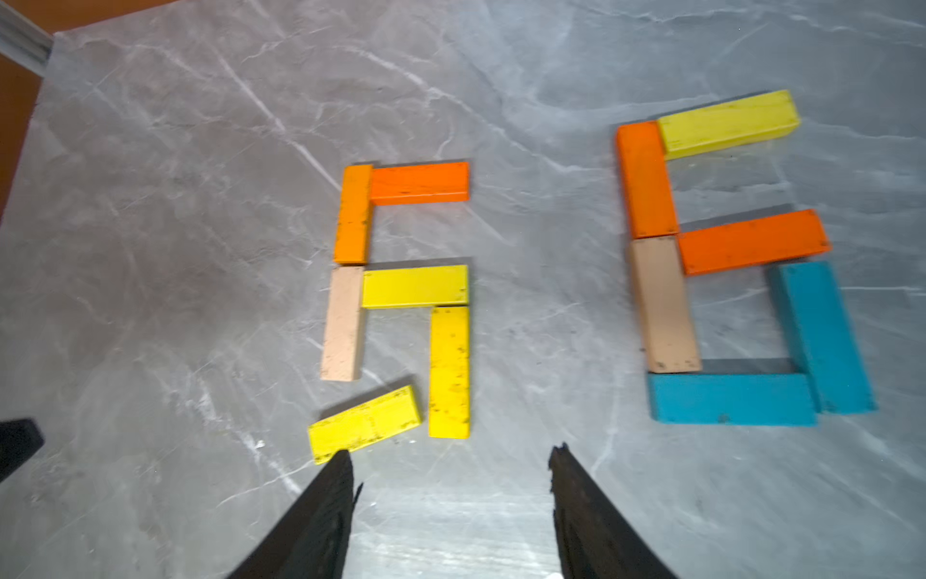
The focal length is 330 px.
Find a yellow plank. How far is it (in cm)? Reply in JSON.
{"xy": [448, 406], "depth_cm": 24.6}
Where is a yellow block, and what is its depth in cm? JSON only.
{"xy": [754, 119], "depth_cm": 24.8}
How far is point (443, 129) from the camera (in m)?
0.315
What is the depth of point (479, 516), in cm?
23.9
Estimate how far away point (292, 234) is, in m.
0.323
